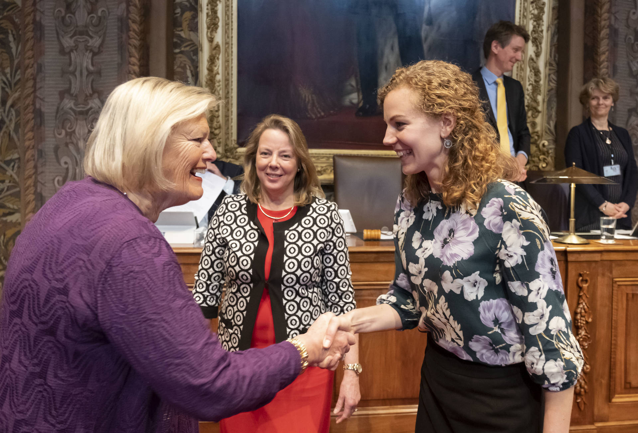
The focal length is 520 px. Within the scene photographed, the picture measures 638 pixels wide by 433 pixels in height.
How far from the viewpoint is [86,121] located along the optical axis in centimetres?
373

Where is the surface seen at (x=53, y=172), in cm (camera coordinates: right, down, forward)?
(-192, -32, 373)

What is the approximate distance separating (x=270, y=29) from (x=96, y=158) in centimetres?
376

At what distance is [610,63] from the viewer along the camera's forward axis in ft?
15.2

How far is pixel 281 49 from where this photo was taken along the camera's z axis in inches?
178

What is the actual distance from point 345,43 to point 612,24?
93.3 inches

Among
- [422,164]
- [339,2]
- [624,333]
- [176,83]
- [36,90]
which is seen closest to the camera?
[176,83]

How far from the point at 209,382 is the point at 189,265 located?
1768mm

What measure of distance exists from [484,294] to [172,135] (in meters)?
0.80

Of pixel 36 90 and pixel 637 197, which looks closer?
pixel 36 90

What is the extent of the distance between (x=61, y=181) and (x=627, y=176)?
436 cm

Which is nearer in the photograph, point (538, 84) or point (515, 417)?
point (515, 417)

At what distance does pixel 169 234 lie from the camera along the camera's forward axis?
2.82 m

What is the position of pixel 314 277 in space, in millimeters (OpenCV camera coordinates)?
(-17, 225, 1914)

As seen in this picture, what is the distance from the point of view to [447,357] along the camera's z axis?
1336mm

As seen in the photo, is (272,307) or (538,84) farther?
(538,84)

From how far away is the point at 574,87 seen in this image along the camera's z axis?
4.66m

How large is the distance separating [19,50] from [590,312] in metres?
4.11

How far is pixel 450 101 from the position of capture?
1284mm

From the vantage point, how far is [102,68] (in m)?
3.72

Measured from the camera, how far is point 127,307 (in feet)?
2.81

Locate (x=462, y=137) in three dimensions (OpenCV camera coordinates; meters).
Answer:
(0.36, -0.20, 1.30)

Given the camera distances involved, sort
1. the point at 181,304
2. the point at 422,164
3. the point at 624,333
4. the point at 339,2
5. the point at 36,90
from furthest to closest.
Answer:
the point at 339,2, the point at 36,90, the point at 624,333, the point at 422,164, the point at 181,304
